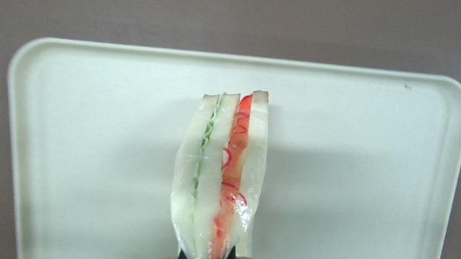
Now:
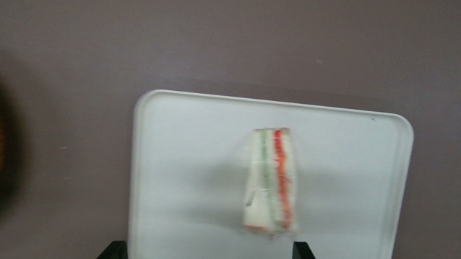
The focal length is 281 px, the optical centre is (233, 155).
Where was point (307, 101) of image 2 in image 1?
[301, 56]
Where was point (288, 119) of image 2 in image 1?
[270, 87]
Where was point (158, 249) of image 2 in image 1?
out of view
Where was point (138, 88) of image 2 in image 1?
[10, 35]
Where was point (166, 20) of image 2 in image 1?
out of view
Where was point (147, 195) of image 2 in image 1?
[43, 215]
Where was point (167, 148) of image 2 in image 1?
[72, 138]
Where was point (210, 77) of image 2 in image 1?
[137, 16]
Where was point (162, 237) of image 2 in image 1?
out of view
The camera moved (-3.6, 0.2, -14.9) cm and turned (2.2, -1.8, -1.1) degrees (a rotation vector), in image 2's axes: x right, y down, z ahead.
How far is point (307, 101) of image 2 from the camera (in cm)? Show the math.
Same point in image 1: (301, 56)
Lens distortion: small
Corrected for the turn = (301, 56) rotated by (-2.2, 1.8, 1.1) degrees = (311, 69)
Disparity in y = 69 - 101 = -32 px
Pixels from centre = 69 - 155 = -86 px
Depth = (focal length × move down - pixels from centre × move ahead) / disparity = (281 × 0.2 - (-86) × (-14.9)) / (-32) = (56.2 - 1281.4) / (-32) = -1225.2 / (-32) = 38.3 cm
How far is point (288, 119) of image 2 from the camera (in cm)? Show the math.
Same point in image 1: (270, 87)
Lens distortion: small
Corrected for the turn = (270, 87) rotated by (-2.2, 1.8, 1.1) degrees = (280, 99)
Disparity in y = 99 - 119 = -20 px
Pixels from centre = 99 - 155 = -56 px
Depth = (focal length × move down - pixels from centre × move ahead) / disparity = (281 × 0.2 - (-56) × (-14.9)) / (-20) = (56.2 - 834.4) / (-20) = -778.2 / (-20) = 38.9 cm
